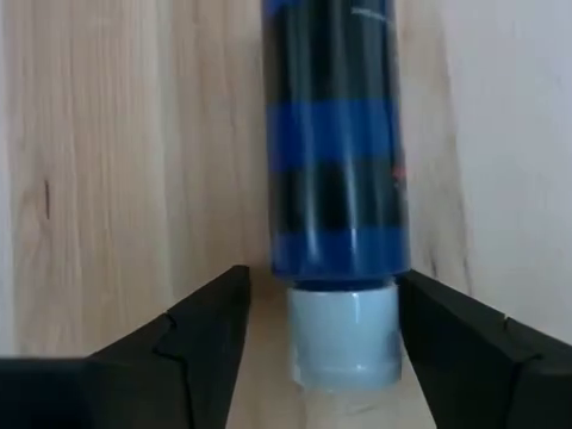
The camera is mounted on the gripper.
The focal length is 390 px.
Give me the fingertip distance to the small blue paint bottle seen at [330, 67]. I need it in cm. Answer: Approximately 5.7 cm.
